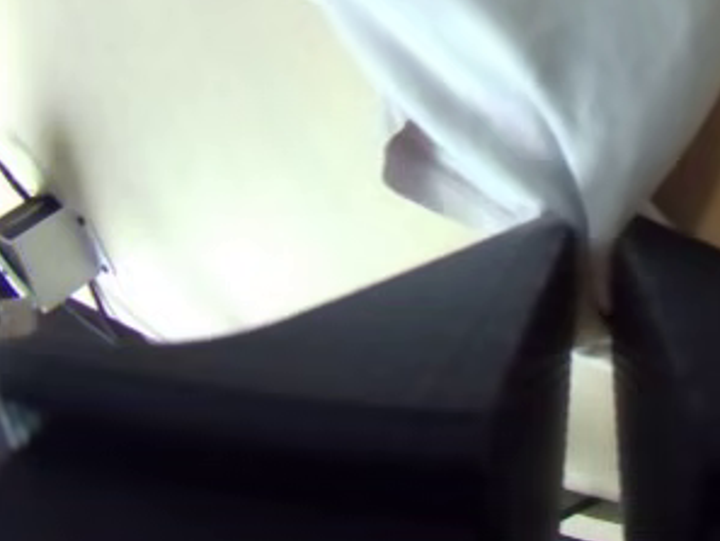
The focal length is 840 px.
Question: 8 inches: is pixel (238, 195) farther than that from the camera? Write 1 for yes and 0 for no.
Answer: 1

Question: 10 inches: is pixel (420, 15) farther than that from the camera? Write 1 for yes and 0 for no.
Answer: 0

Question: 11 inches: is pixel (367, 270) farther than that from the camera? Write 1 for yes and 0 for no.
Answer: 1

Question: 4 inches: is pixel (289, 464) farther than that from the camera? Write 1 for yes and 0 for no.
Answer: 0

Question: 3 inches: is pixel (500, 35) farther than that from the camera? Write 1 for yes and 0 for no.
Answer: 1

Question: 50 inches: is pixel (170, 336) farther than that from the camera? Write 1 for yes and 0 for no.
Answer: 0

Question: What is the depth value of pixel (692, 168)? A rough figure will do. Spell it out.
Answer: Nine inches.

